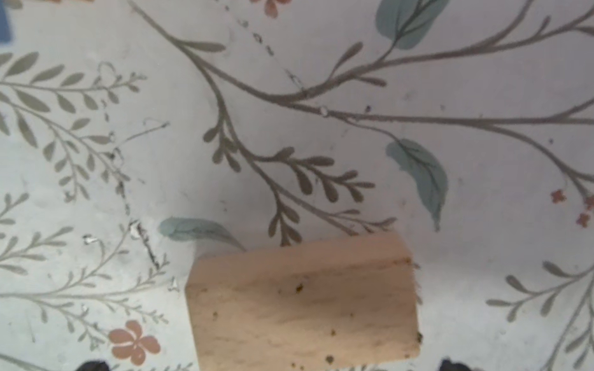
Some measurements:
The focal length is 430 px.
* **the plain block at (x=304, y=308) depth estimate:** 11 cm
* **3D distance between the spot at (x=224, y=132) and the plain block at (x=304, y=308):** 5 cm
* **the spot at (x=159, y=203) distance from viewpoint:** 12 cm
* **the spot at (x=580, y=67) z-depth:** 12 cm
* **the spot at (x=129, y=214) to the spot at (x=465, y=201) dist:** 9 cm
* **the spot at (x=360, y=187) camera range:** 12 cm
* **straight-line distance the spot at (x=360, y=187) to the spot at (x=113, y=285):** 8 cm
